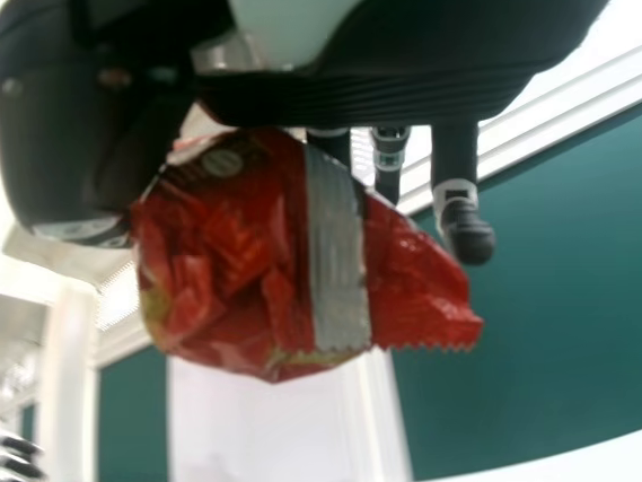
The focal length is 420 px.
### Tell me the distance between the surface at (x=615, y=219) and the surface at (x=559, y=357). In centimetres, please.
roughly 20.5 cm

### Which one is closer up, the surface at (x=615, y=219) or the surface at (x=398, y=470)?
the surface at (x=615, y=219)

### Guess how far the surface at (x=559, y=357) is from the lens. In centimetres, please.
roughly 51.5 cm

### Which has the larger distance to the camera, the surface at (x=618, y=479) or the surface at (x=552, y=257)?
the surface at (x=552, y=257)

